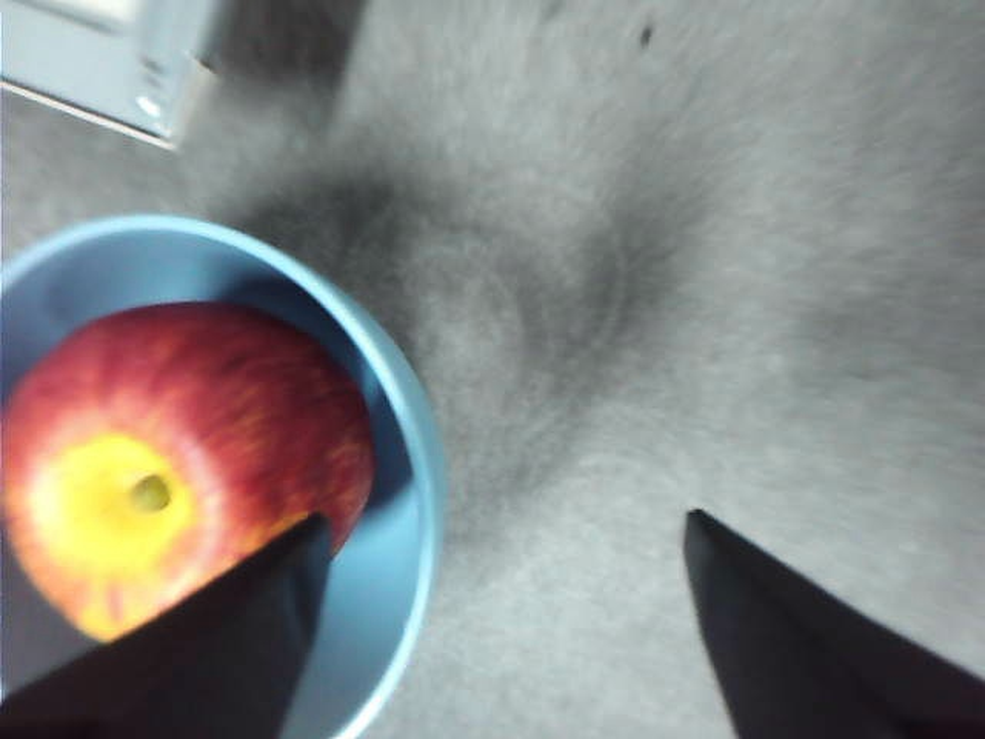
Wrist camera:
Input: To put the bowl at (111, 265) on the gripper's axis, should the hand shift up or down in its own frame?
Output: Up.
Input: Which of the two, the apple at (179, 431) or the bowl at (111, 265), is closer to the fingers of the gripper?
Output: The apple.
